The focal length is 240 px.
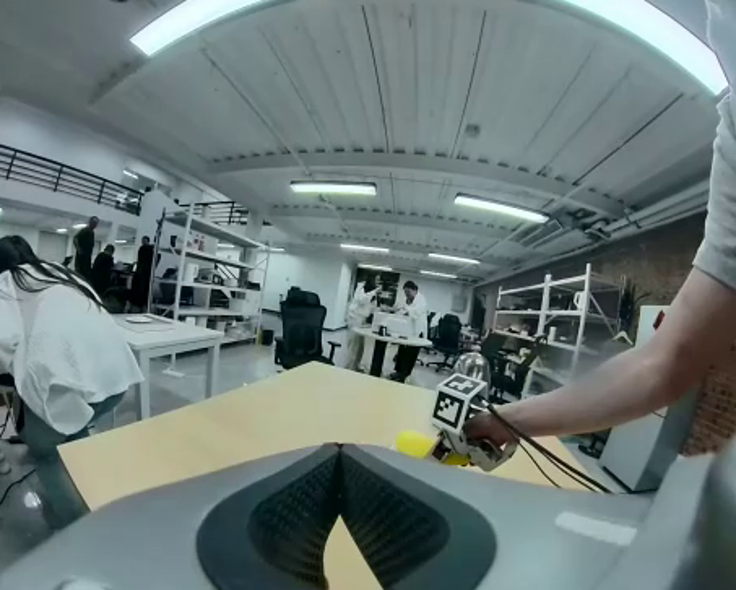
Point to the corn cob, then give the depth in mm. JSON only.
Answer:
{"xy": [416, 444], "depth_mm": 429}

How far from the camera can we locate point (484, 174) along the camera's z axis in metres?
2.560

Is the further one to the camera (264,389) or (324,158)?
(324,158)

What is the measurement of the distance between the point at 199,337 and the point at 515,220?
4.574m

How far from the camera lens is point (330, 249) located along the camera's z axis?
506.2 centimetres

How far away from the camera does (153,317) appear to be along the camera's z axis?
3.999ft

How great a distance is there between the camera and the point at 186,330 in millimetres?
1124

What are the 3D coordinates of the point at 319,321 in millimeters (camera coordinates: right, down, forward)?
(-520, 275, 2568)

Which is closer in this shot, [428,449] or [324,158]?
[428,449]

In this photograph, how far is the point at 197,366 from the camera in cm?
247.7

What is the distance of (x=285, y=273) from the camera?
509.4 centimetres

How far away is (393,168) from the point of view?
2713 mm

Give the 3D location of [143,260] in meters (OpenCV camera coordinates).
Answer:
(-3.101, -0.587, 2.620)

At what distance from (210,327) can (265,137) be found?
2.662 metres

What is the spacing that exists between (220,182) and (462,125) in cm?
343.1

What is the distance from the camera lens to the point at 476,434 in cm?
34.7

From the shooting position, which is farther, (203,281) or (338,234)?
(338,234)

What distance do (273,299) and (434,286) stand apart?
3.552 m
